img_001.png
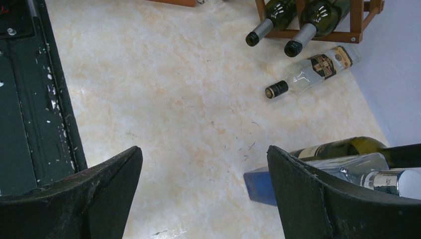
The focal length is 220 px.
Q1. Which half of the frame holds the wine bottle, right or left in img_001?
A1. right

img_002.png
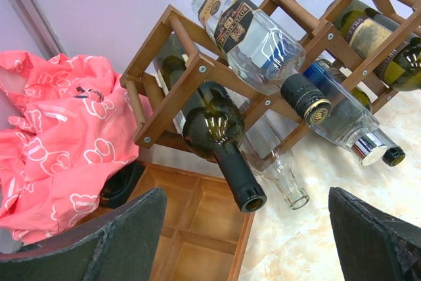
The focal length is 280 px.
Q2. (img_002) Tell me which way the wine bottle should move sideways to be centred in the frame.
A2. left

